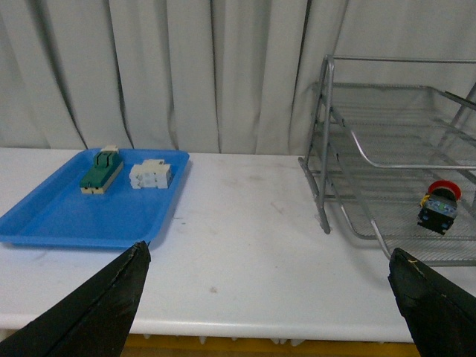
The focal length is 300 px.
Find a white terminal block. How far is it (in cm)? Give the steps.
Location: (150, 175)
Edges: (129, 174), (171, 174)
Apparent size = 171 - 129 = 42 px
Real size ~ 8.5 cm
Distance from the camera = focal length * real size / apparent size = 300 * 8.5 / 42 = 60.7 cm
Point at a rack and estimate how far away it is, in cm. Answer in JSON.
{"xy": [326, 149], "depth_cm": 50.4}
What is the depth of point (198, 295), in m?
0.390
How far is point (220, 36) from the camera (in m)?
0.593
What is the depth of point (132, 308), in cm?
8.8
